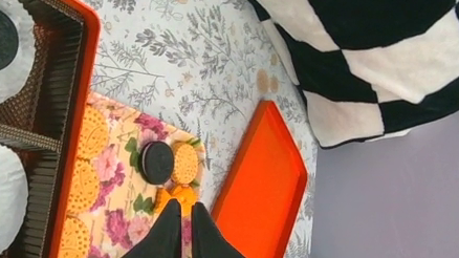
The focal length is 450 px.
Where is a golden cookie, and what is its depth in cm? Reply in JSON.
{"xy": [85, 180], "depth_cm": 39.8}
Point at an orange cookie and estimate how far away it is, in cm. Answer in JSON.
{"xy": [75, 233], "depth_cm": 39.0}
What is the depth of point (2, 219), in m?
0.335
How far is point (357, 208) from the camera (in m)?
0.896
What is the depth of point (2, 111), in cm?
34.2
